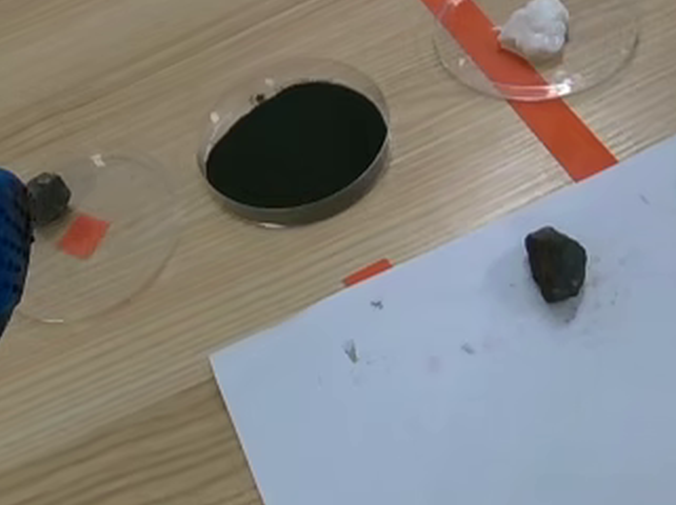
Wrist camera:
Q: Scanning this image right to left, as in Arabic, would you reach the paper located at [525, 497] before or after the centre?
A: Before.
Q: If you read the photo like a line of English text, does the paper located at [525, 497] come before or after the middle?
A: After.
